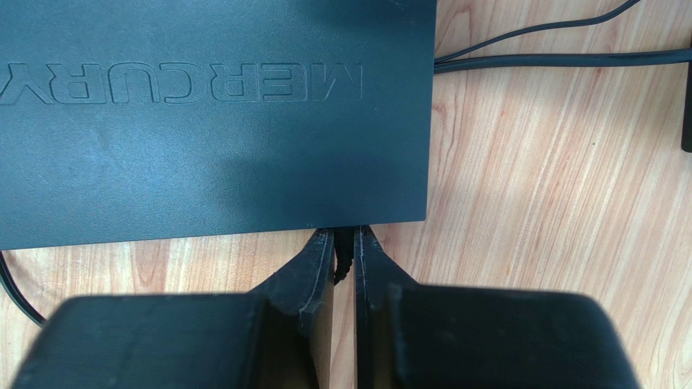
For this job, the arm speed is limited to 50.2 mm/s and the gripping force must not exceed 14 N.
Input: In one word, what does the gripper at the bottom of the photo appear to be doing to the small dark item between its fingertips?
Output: Grasping
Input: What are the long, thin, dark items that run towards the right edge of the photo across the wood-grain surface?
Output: Black cables
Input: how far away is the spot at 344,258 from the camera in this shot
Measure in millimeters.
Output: Approximately 129 millimeters.
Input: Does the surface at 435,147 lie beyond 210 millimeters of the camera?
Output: no
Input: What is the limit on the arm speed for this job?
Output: The arm speed is limited to 50.2 mm/s.
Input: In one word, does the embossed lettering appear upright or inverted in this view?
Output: Inverted
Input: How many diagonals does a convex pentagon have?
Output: Five diagonals
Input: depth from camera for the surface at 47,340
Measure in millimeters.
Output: I'd say 32 millimeters.
